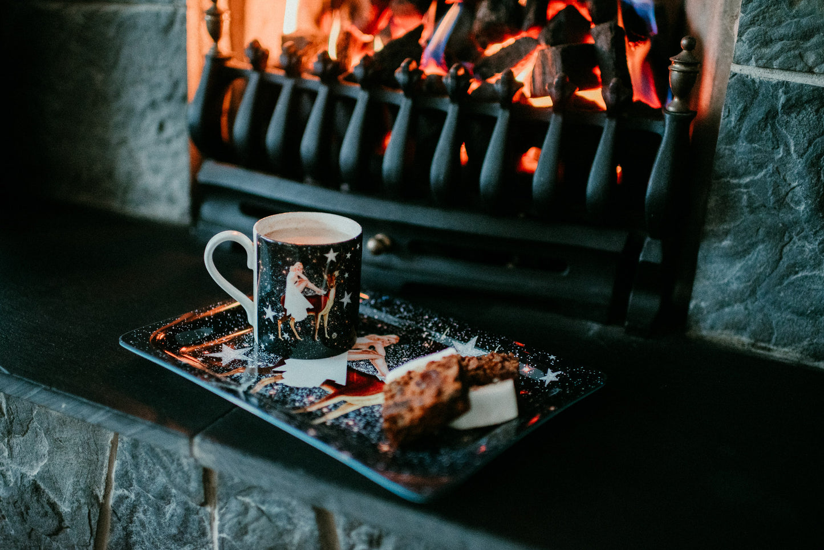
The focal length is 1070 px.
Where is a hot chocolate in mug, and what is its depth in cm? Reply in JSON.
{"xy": [299, 282], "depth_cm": 75.7}
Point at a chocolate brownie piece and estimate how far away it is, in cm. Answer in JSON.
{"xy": [424, 400], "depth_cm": 68.3}
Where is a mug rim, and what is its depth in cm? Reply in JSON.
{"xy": [311, 218], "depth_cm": 80.8}
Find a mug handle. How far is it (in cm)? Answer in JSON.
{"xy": [222, 279], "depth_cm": 80.1}
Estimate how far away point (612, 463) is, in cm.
71.3
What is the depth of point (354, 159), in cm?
93.5
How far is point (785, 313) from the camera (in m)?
0.862
